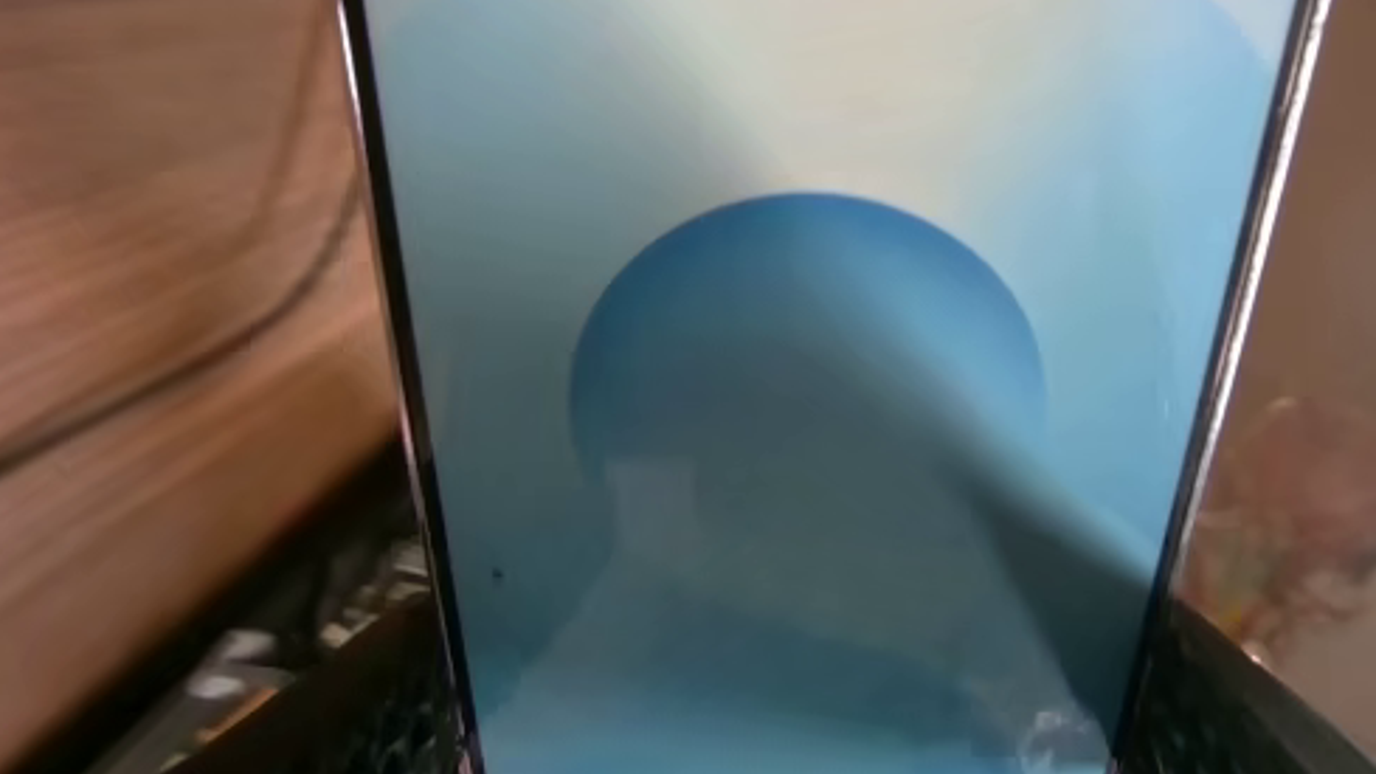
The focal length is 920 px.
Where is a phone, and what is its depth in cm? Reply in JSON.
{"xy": [831, 88], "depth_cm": 6.8}
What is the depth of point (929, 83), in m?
0.07
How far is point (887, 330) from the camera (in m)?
0.08
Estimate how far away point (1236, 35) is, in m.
0.07
